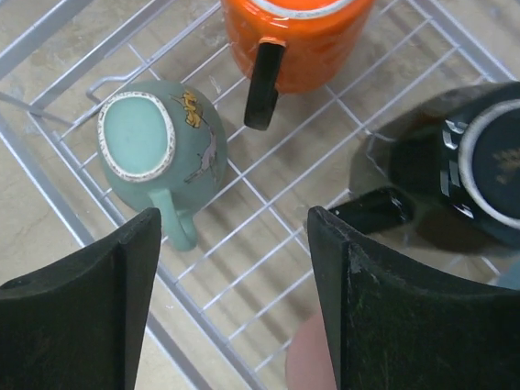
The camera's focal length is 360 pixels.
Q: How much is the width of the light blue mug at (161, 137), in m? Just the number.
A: 0.086
